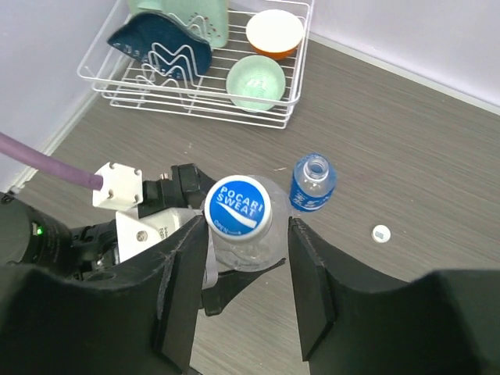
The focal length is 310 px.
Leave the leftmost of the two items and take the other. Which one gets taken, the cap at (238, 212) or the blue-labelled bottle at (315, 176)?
The blue-labelled bottle.

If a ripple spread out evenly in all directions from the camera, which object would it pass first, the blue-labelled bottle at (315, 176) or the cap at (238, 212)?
The cap.

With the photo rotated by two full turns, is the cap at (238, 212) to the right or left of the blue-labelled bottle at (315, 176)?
Left.

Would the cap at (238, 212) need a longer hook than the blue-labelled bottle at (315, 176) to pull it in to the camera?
No.

